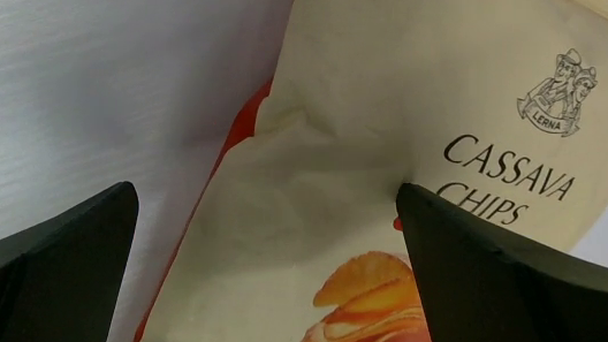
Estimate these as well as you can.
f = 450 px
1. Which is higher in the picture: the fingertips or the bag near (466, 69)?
The bag near (466, 69).
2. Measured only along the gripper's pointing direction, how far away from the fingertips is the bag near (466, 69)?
2.1 centimeters.
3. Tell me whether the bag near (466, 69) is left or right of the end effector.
Right.
